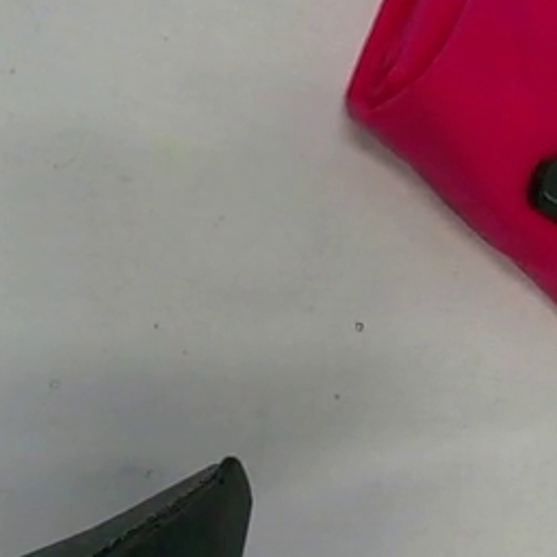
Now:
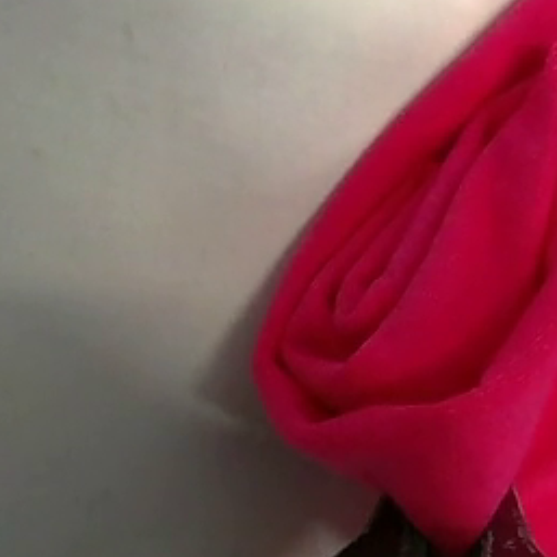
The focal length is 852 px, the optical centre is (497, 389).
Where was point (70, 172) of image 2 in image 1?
[175, 44]
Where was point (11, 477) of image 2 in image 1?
[166, 197]
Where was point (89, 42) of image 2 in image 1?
out of view
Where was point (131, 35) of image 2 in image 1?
out of view
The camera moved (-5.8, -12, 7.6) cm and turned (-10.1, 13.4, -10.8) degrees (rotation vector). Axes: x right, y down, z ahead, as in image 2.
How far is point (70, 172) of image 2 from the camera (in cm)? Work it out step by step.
Match in image 1: (175, 44)
Lens distortion: small
Without the rotation = (175, 44) rotated by (10.1, -13.4, 10.8) degrees = (-23, -298)
Disparity in y = -298 − 172 = -470 px
Pixels from centre = -298 − 389 = -687 px
Depth = (focal length × move down − pixels from centre × move ahead) / disparity = (852 × (-12) − (-687) × 7.6) / (-470) = (-10224 − (-5221.2)) / (-470) = -5002.8 / (-470) = 10.6 cm
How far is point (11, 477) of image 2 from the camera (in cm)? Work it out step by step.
Match in image 1: (166, 197)
Lens distortion: small
Without the rotation = (166, 197) rotated by (10.1, -13.4, 10.8) degrees = (-56, -101)
Disparity in y = -101 − 477 = -578 px
Pixels from centre = -101 − 389 = -490 px
Depth = (focal length × move down − pixels from centre × move ahead) / disparity = (852 × (-12) − (-490) × 7.6) / (-578) = (-10224 − (-3724)) / (-578) = -6500 / (-578) = 11.2 cm
